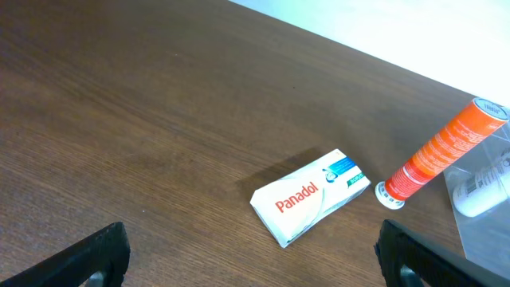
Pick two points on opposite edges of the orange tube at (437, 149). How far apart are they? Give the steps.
Physical size ≈ 2.8 cm
Edge pixels: (429, 140), (449, 164)
Size in the image = sqrt((449 - 429)^2 + (164 - 140)^2) = 31 px
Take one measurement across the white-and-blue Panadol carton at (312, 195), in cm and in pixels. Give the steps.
Physical size ≈ 5.0 cm
Edge pixels: (295, 171), (326, 215)
Size in the image = sqrt((326 - 295)^2 + (215 - 171)^2) = 54 px
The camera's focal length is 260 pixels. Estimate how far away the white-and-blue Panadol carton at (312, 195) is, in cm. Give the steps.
Distance = focal length * physical size / size in the image = 260 * 5.0 / 54 = 24.1 cm
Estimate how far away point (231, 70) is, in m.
0.396
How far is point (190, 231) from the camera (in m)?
0.221
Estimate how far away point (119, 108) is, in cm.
29.4
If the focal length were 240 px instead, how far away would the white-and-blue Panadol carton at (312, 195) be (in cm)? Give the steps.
Distance = focal length * physical size / size in the image = 240 * 5.0 / 54 = 22.2 cm
